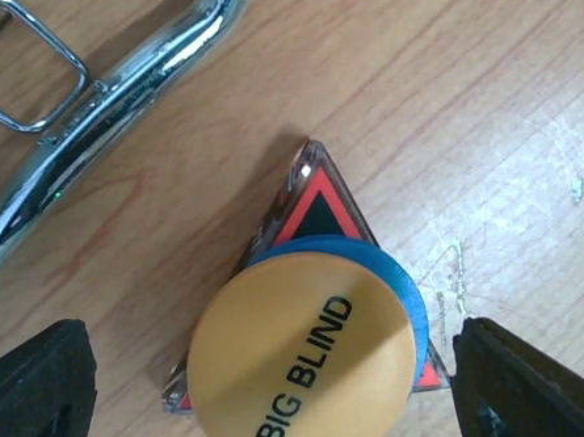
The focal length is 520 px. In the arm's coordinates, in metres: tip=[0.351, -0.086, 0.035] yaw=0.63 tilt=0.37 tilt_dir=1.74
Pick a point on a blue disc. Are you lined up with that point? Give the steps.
Blue disc: at (394, 268)
Going straight down, the gripper lands at: (264, 333)
Offset right in the image ≈ 0.028 m
Offset up in the image ≈ 0.010 m
Image right, in the arm's axes = (cos(yaw), sin(yaw)) = (cos(0.63), sin(0.63)) = (0.808, 0.589)
Image up, in the arm's axes = (-sin(yaw), cos(yaw)) = (-0.589, 0.808)
Move = offset right * image right + offset up * image up = 0.028 * (0.808, 0.589) + 0.010 * (-0.589, 0.808) = (0.017, 0.025) m
Target = tip + move = (0.351, -0.086) + (0.017, 0.025) = (0.368, -0.061) m
Distance to move = sqrt(0.017^2 + 0.025^2) = 0.030 m
Lined up (within 0.02 m)? 0.030 >= 0.02, so no
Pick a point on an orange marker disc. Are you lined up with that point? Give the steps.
Orange marker disc: at (302, 374)
Going straight down, the gripper lands at: (264, 333)
Offset right in the image ≈ 0.007 m
Offset up in the image ≈ -0.010 m
Image right, in the arm's axes = (cos(yaw), sin(yaw)) = (cos(0.63), sin(0.63)) = (0.808, 0.589)
Image up, in the arm's axes = (-sin(yaw), cos(yaw)) = (-0.589, 0.808)
Move = offset right * image right + offset up * image up = 0.007 * (0.808, 0.589) + (-0.010) * (-0.589, 0.808) = (0.012, -0.004) m
Target = tip + move = (0.351, -0.086) + (0.012, -0.004) = (0.363, -0.090) m
Distance to move = sqrt(0.012^2 + (-0.004)^2) = 0.013 m
Lined up (within 0.02 m)? 0.013 < 0.02, so yes
